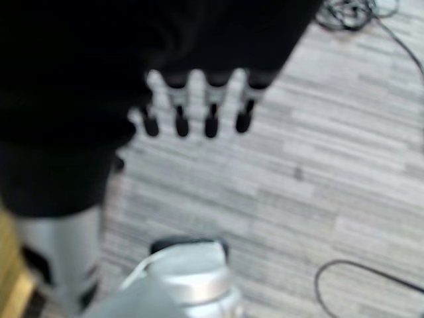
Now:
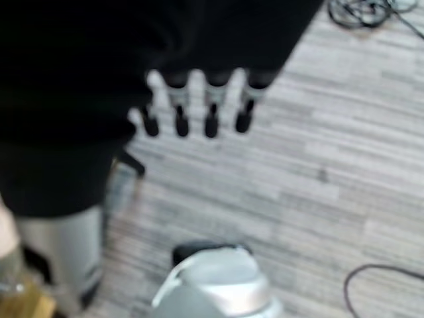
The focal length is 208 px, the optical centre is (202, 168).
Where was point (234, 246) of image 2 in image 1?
[212, 241]
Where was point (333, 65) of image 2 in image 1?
[314, 67]
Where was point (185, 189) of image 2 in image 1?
[165, 185]
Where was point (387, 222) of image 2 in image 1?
[356, 219]
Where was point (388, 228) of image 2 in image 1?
[357, 224]
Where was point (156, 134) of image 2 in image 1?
on the gripper
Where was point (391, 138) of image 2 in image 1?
[364, 140]
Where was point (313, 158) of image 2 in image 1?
[291, 157]
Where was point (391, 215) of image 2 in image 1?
[361, 213]
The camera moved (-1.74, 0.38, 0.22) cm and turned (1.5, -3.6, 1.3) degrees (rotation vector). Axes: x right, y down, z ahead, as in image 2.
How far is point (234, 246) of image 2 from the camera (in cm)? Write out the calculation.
In image 1: (212, 241)
Lens distortion: small
With the camera's turn undone = (212, 241) rotated by (-1.5, 3.6, -1.3) degrees = (227, 247)
Shift in x = 227 − 234 = -7 px, too small to triangulate
Estimated depth ≈ 50.9 cm
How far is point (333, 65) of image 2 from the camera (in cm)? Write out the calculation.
In image 1: (314, 67)
Lens distortion: small
With the camera's turn undone = (314, 67) rotated by (-1.5, 3.6, -1.3) degrees = (328, 67)
Shift in x = 328 − 333 = -5 px, too small to triangulate
Estimated depth ≈ 63.6 cm
